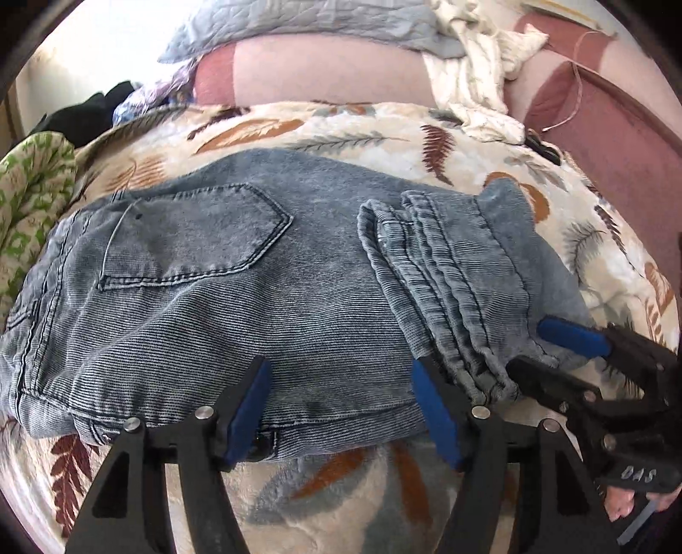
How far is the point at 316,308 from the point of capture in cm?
13.7

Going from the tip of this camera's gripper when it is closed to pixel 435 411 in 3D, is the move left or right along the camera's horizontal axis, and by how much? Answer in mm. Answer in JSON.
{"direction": "right", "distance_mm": 34}

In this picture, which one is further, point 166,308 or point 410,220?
point 410,220

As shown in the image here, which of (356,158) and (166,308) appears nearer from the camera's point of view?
(166,308)

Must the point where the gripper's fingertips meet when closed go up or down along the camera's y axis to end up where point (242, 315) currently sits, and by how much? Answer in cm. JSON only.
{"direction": "up", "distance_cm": 2.4}

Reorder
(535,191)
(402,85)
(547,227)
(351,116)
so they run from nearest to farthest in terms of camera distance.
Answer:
(547,227)
(535,191)
(351,116)
(402,85)

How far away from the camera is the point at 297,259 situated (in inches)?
6.19

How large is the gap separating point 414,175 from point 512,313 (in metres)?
0.20

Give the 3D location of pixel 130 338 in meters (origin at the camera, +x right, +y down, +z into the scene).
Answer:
(-0.098, 0.021, 0.092)

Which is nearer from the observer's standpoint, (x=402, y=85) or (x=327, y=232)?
(x=327, y=232)

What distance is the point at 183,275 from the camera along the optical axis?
12.7 centimetres

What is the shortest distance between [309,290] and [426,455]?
0.354 feet

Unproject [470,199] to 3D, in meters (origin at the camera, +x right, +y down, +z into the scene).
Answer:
(0.112, -0.081, 0.194)

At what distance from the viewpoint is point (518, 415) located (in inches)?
4.57

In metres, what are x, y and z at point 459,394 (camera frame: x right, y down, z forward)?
(0.042, 0.036, 0.080)

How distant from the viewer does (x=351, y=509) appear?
89mm

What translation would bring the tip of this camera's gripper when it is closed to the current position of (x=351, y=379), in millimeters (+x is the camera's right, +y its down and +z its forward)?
(6, 5, -15)

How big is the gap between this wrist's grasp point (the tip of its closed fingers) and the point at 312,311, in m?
0.03

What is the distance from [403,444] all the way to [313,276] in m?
0.10

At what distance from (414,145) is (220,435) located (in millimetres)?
381

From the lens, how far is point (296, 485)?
0.10m

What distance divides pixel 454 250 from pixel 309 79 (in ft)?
1.57

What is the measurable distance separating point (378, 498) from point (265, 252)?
147mm

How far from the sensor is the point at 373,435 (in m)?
0.10

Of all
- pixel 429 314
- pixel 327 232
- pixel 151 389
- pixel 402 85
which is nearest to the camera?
pixel 151 389

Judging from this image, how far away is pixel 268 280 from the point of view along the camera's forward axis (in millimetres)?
142

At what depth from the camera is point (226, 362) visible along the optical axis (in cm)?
10.7
